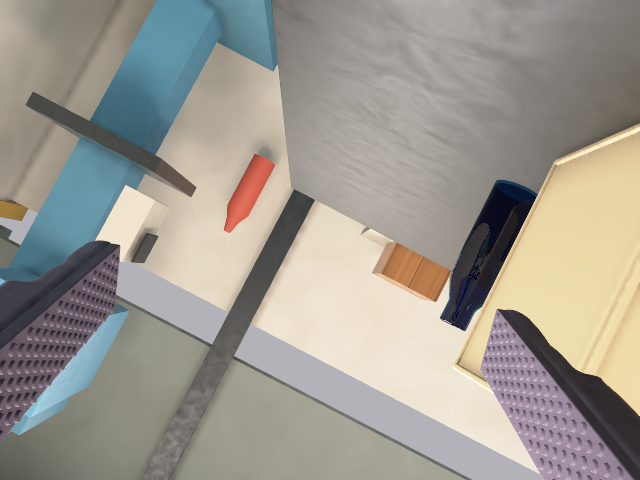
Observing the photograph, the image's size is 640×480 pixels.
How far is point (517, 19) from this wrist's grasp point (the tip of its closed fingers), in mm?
277

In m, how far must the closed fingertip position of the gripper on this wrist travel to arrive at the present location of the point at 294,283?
3.408

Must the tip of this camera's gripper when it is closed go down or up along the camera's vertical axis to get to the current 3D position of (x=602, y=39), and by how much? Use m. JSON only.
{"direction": "up", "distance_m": 0.145}

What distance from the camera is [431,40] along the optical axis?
0.471 m

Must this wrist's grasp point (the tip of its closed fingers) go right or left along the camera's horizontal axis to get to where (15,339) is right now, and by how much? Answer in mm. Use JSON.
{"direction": "left", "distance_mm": 61}

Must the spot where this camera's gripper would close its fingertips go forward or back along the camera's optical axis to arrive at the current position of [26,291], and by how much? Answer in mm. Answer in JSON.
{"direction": "back", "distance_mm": 58}

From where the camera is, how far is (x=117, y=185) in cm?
272.3

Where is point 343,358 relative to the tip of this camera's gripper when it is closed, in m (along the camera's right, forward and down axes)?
(0.145, 3.382, 0.685)

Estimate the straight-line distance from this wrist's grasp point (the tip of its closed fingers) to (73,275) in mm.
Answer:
77

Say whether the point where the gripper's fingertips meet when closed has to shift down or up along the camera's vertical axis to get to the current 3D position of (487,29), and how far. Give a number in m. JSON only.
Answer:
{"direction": "up", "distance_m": 0.169}

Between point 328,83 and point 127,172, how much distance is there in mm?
2236

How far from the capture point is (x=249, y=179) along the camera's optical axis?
345.9 cm

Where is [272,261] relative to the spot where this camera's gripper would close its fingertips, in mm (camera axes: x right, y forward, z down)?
(-275, 3329, 103)

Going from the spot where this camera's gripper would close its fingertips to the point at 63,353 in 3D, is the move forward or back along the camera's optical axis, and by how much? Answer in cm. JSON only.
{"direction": "back", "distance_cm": 4.7}

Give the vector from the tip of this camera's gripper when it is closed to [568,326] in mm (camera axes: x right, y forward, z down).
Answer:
(164, 177, 32)

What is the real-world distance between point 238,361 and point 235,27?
1.874 meters

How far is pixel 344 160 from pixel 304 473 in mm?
2925

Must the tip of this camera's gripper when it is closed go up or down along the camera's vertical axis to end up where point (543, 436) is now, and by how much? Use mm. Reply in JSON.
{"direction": "down", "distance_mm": 28}

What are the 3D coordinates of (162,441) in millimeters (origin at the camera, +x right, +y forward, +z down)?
(-908, 3460, 1162)

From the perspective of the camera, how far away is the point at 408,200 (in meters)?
1.105
